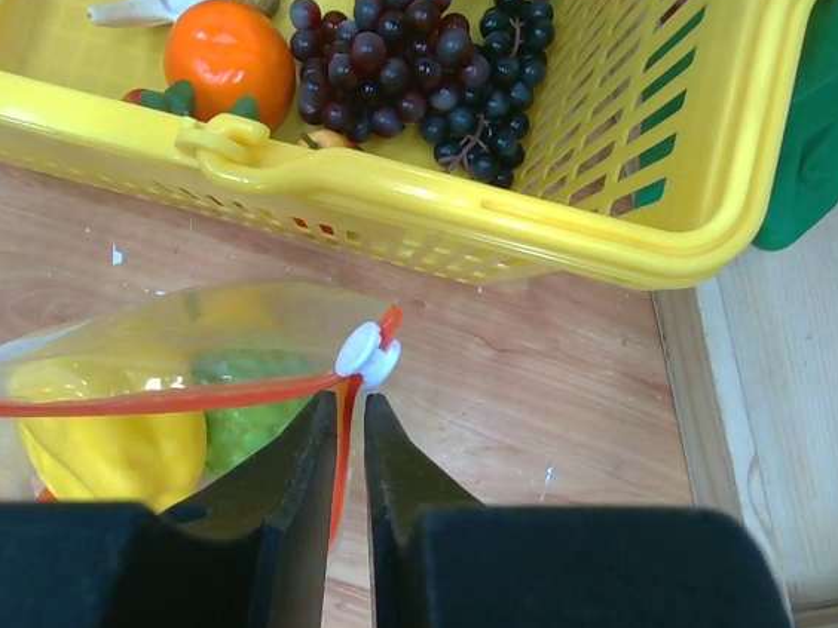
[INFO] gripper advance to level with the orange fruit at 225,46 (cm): 27.3
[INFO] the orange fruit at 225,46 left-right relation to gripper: left
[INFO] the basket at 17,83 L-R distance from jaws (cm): left by 9.9
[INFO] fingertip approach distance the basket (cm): 8.3
